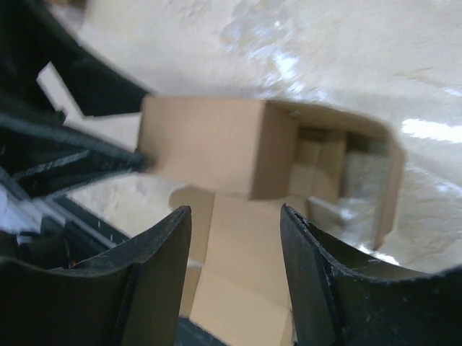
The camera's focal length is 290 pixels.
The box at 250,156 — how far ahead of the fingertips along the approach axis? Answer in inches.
1.2 in.
